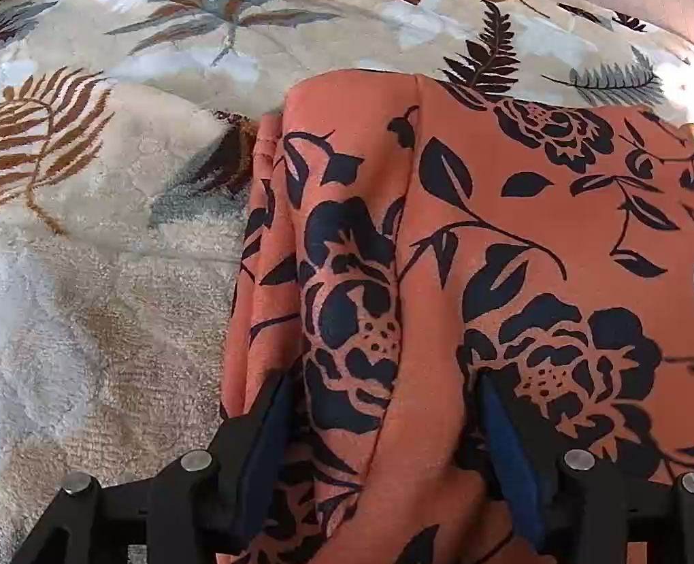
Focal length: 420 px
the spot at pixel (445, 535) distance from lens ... 3 inches
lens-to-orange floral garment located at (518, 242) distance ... 5 inches
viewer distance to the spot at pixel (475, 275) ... 5 inches
